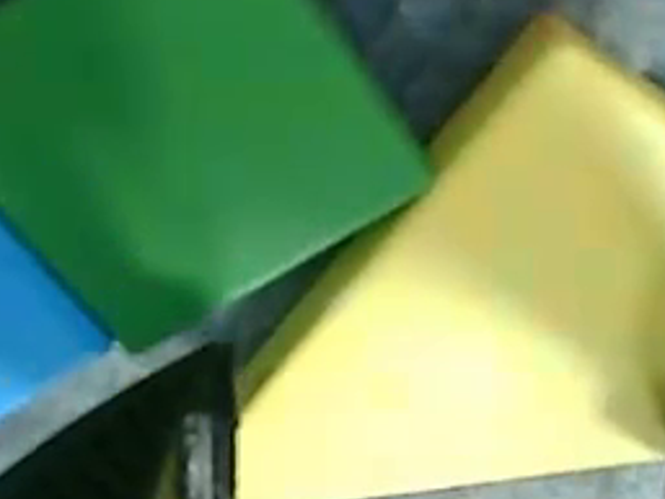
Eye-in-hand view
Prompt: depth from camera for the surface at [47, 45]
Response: 10.9 cm

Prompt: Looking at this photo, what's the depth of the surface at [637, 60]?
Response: 12.8 cm

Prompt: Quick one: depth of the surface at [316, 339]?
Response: 13.1 cm

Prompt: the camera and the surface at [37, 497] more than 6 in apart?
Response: no

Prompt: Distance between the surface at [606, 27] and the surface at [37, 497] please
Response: 7.6 cm

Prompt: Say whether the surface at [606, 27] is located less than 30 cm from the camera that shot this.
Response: yes

